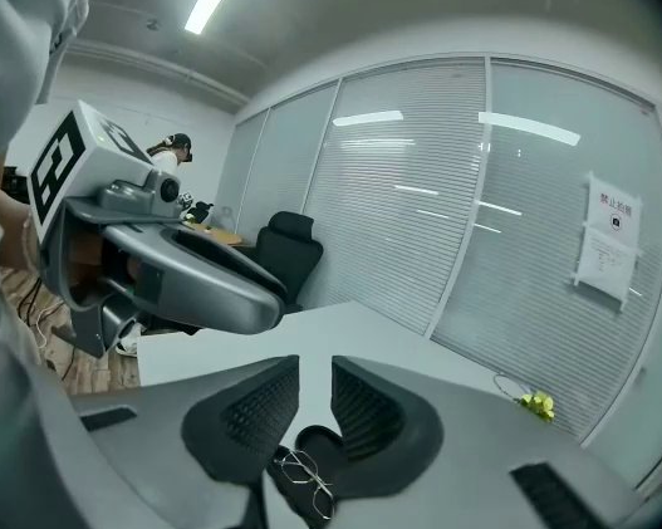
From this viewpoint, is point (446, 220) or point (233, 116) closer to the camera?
point (446, 220)

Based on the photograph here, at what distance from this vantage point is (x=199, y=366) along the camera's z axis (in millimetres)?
331

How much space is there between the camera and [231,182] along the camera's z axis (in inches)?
84.48

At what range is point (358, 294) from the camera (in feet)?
3.573

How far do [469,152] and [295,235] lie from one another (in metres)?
1.074

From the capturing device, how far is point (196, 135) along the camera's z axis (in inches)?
78.22

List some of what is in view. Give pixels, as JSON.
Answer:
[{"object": "glasses", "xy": [304, 475]}]

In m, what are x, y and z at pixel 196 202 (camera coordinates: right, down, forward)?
(-1.806, -0.827, 2.134)

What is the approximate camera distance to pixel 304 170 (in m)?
1.363

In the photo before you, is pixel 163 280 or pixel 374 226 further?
pixel 374 226

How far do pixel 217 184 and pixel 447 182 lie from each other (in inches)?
115.42

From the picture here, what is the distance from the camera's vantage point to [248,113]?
2048 millimetres

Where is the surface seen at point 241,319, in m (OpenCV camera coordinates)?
(-0.042, 0.027, 0.083)

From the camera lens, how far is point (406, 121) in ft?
2.951

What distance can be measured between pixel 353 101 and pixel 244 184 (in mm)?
1461

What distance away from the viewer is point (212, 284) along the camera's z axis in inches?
2.99

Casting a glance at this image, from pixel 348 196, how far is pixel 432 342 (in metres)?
0.925

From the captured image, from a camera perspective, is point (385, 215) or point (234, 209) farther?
point (234, 209)
